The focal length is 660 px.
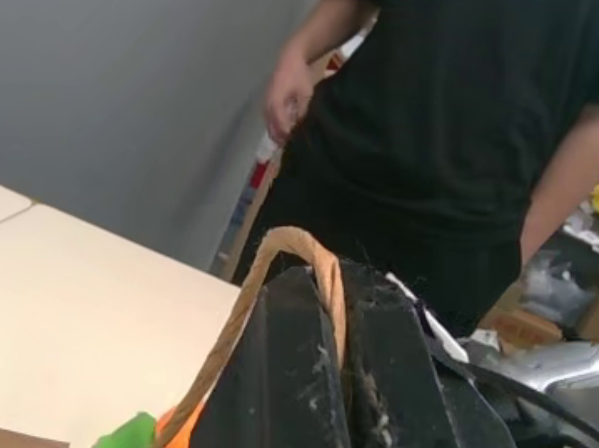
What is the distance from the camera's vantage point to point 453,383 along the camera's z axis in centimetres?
7.0

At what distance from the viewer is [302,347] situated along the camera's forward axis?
69mm

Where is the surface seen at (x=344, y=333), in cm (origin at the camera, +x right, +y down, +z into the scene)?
(0.5, 1.3, 7.4)

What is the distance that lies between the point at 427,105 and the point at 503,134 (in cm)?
10.2

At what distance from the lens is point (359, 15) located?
94.4 centimetres

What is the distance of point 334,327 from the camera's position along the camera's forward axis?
0.244 ft

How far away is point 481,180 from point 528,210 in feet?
0.286

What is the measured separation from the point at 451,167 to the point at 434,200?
0.048m

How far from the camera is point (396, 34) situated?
2.856 ft

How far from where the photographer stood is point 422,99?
86.3cm

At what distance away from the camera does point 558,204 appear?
2.938 feet

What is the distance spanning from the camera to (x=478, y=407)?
69mm

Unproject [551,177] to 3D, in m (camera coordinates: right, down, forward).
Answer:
(0.334, -0.061, 0.890)

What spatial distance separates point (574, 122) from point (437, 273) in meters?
0.265

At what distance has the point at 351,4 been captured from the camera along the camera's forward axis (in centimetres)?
93.6

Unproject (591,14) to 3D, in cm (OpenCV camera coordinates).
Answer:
(35.1, -25.4, 81.0)

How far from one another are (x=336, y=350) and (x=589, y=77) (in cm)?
87.1

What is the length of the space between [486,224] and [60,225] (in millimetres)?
549
